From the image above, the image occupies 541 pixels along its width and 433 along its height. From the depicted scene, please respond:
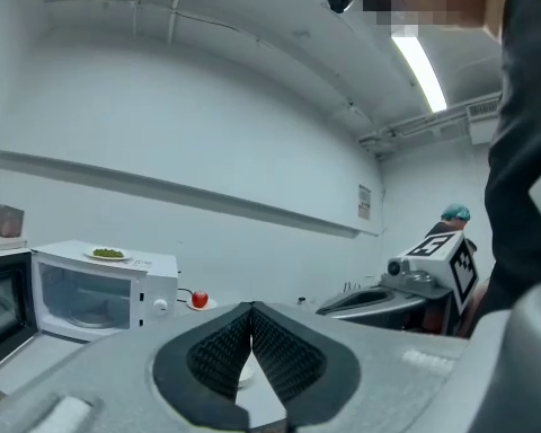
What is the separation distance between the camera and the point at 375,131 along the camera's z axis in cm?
248.1

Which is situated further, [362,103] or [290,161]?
[362,103]

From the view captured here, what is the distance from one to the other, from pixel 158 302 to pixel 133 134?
4.940 feet

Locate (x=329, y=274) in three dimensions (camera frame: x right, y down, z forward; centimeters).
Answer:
(89.0, 86.0, 242.6)

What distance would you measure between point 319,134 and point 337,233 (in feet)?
4.88

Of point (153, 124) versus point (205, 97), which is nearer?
point (153, 124)

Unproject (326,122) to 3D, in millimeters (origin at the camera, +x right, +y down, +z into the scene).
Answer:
(881, -1455, 2428)

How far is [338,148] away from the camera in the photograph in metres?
2.52

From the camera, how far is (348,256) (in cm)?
267.7

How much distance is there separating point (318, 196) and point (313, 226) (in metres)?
0.40

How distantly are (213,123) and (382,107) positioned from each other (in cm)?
262.2

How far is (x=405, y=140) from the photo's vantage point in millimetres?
2640

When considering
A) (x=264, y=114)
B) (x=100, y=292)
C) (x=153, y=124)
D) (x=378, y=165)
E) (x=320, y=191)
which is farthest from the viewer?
(x=378, y=165)

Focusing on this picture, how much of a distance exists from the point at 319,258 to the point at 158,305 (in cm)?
223.0

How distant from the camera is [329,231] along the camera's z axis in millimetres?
2446

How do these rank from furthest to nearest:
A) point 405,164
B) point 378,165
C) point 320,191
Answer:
point 378,165 > point 405,164 > point 320,191

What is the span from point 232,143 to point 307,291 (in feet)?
6.67

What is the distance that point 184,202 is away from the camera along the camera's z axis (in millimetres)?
1476

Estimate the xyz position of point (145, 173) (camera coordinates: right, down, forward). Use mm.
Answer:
(-1024, -369, 1183)

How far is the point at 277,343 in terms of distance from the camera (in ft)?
0.24

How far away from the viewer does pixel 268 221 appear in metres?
1.93

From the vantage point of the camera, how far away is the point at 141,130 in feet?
3.79
